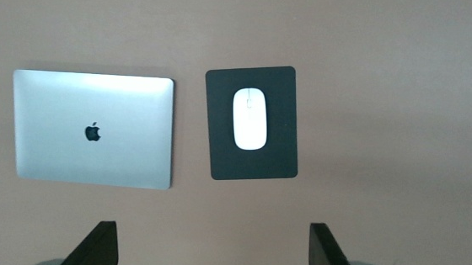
[INFO] in-plane offset from the tool axis to the white mouse at pixel (249, 100): Right: 1.5 inches, then up: 2.1 inches.
[INFO] depth at the white mouse at pixel (249, 100): 23.0 inches.
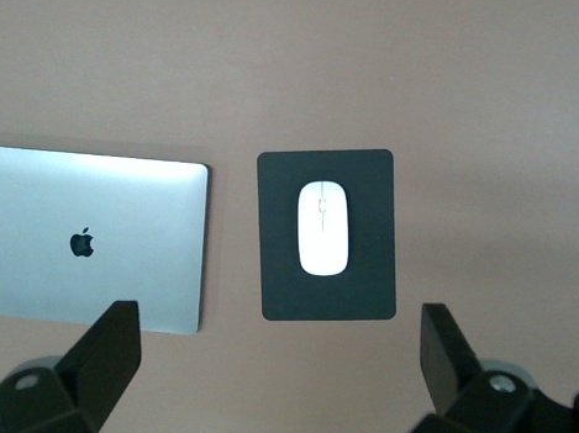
[INFO] depth at the mouse at pixel (321, 200): 22.2 inches.
